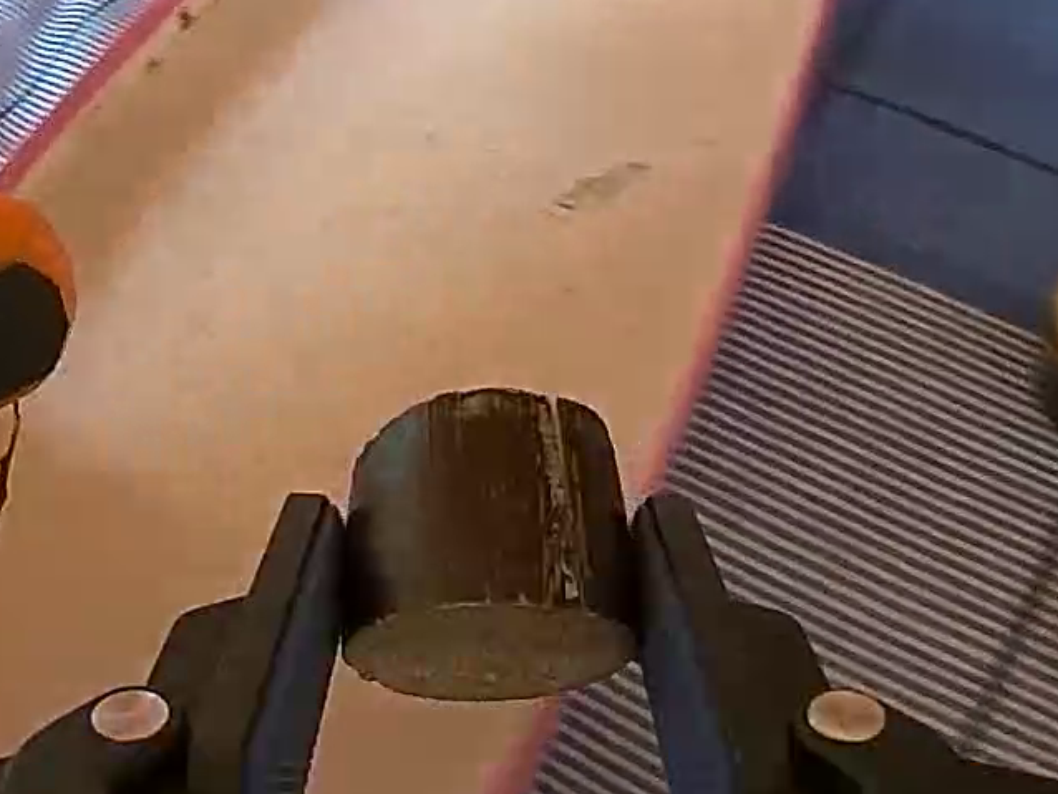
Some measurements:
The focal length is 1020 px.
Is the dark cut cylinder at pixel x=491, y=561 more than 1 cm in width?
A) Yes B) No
A
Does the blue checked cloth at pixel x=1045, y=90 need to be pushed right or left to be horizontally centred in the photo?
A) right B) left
B
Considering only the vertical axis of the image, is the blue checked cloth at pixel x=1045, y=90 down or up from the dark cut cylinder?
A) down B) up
B
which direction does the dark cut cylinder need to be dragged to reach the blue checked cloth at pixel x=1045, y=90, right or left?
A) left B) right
B
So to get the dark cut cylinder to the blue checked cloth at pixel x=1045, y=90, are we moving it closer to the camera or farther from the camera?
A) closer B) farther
B
